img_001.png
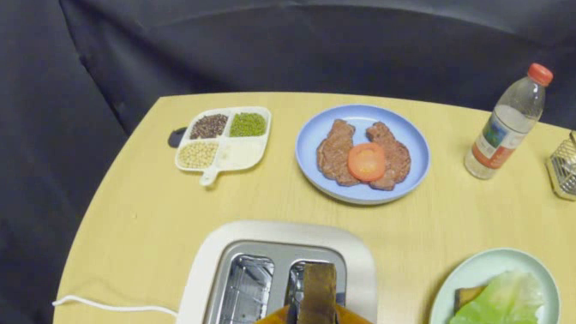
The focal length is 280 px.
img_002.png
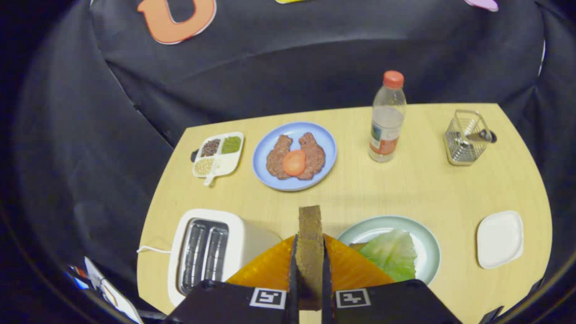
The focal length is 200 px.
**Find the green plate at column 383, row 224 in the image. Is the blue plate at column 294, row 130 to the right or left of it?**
left

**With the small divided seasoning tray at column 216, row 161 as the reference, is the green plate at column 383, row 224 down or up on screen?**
down

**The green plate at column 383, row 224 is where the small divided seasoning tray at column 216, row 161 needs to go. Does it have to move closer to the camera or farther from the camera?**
closer

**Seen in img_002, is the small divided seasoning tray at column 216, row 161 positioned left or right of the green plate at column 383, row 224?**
left

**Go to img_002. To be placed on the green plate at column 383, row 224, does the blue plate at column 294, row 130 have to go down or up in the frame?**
down

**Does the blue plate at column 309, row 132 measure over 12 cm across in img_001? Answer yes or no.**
yes

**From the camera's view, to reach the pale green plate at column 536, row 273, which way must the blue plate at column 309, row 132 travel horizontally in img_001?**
right

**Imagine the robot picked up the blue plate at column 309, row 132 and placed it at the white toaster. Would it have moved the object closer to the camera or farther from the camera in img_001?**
closer

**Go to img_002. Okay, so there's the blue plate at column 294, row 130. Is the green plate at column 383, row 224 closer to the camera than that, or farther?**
closer

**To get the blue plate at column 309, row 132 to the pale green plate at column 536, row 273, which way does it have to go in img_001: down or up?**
down

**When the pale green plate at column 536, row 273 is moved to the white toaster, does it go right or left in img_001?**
left

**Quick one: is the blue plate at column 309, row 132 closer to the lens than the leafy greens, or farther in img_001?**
farther

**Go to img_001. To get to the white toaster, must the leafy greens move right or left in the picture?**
left

